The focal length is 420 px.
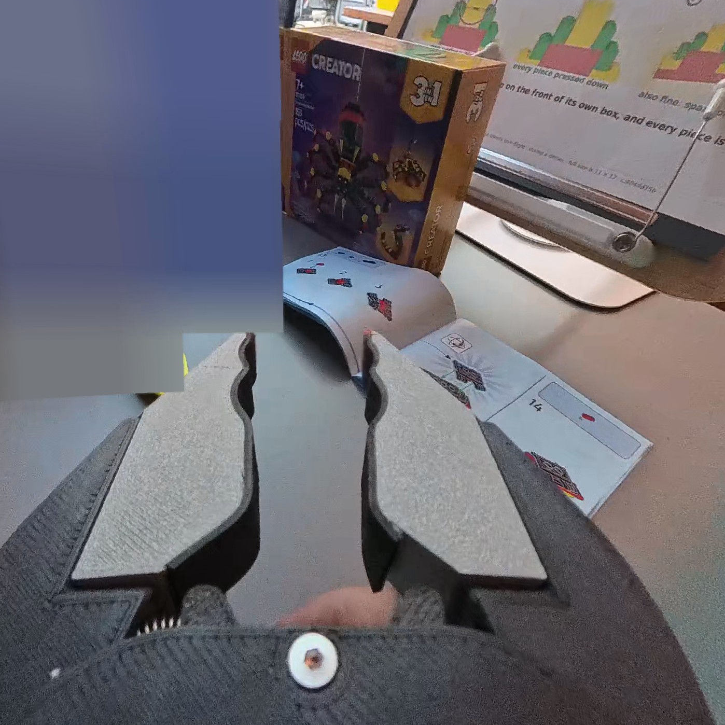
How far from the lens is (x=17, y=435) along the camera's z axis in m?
0.188

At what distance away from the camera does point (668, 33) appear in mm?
274

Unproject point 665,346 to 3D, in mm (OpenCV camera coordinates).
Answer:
(209, -10, 324)

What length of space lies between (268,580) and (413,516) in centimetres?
11.8

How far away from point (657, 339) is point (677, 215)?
9.5cm

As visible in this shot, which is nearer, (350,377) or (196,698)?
(196,698)

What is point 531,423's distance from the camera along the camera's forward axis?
24.7 centimetres

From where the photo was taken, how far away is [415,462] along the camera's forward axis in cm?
8.5

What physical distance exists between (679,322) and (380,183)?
9.82 inches

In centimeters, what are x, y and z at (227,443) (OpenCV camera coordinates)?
(-2.9, 1.7, 8.4)

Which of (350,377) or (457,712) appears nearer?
(457,712)

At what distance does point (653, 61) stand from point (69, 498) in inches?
14.39

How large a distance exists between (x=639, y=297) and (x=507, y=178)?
5.79 inches

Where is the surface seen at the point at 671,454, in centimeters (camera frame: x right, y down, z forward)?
(16.5, 5.1, 24.9)

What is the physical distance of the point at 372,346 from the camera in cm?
12.5

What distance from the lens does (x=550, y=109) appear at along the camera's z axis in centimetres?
30.8

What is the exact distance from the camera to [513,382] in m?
0.269

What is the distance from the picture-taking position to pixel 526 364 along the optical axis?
281mm

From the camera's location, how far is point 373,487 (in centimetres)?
7.8

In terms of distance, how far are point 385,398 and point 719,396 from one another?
286 millimetres
